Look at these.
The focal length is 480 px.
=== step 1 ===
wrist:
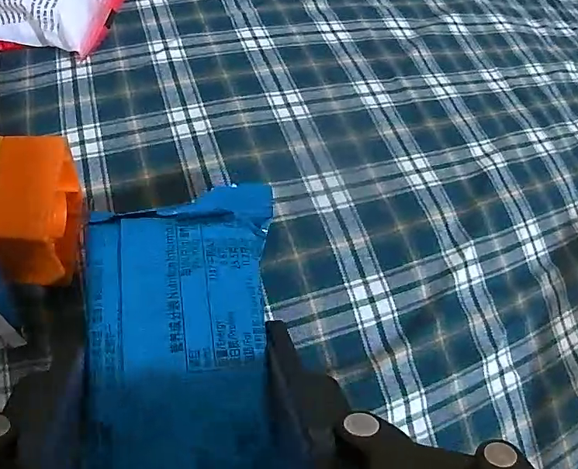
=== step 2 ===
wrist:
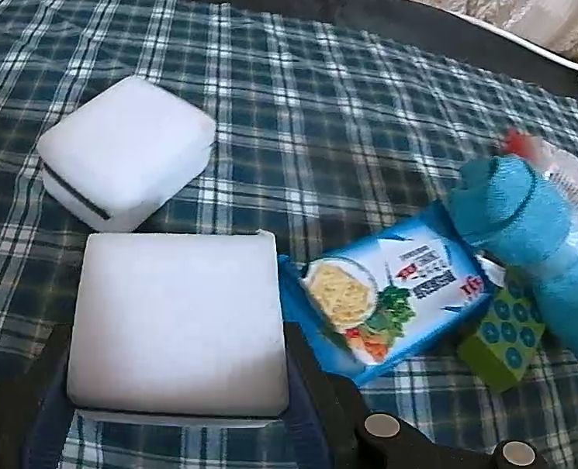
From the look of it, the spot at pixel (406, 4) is 39 cm from the camera.
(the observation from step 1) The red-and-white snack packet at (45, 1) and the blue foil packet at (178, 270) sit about 12 cm from each other.
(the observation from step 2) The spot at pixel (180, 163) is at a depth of 18 cm.
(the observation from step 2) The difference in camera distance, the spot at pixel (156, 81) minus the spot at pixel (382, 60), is -8 cm.
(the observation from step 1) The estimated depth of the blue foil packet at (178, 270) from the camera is 11 cm.
